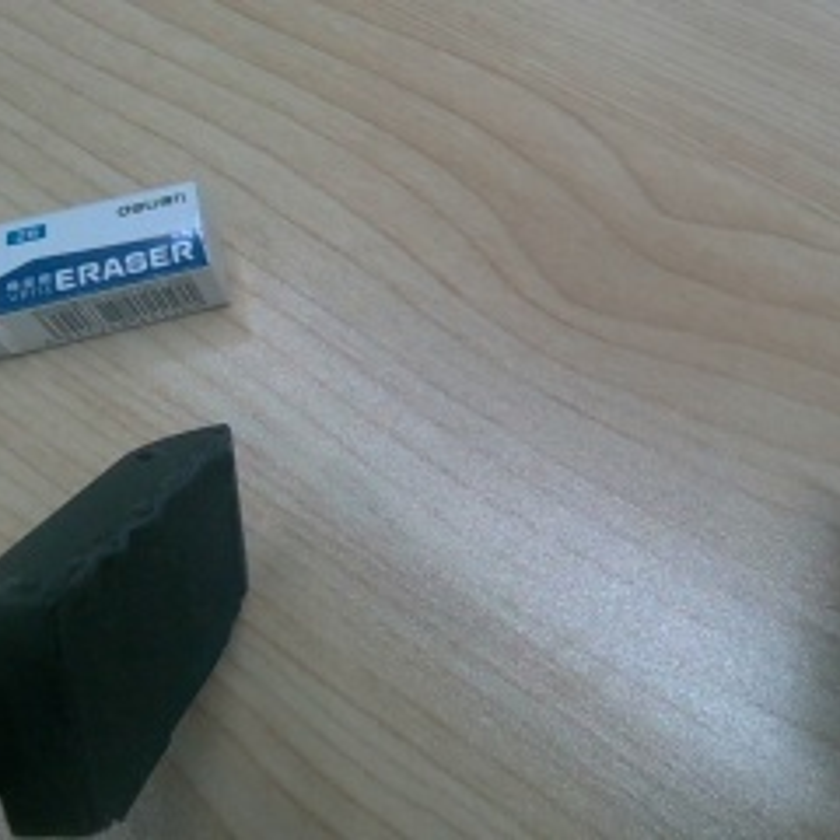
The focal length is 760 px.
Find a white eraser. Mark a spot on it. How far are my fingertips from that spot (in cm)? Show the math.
Where the fingertips would meet: pixel (562, 463), depth ~ 11.2 cm
White eraser: pixel (68, 274), depth ~ 11.1 cm
Ahead = object depth - fingertip depth = 11.1 - 11.2 = -0.1 cm
Right of the fingertips ~ -7.2 cm
Down from the fingertips ~ -2.8 cm
Straight-line distance = sqrt(ahead**2 + right**2 + down**2) = sqrt((-0.1)**2 + (-7.2)**2 + (-2.8)**2) = 7.7 cm
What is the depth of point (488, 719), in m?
0.093
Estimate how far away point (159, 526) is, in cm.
7.0
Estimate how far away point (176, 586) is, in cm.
7.3
